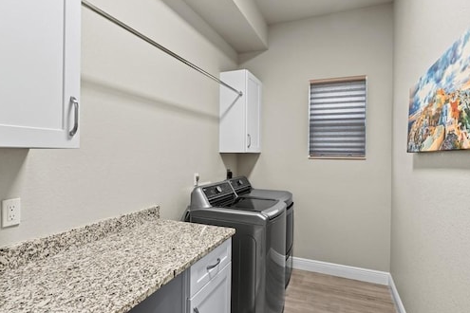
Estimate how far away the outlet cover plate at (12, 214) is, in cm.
112.1
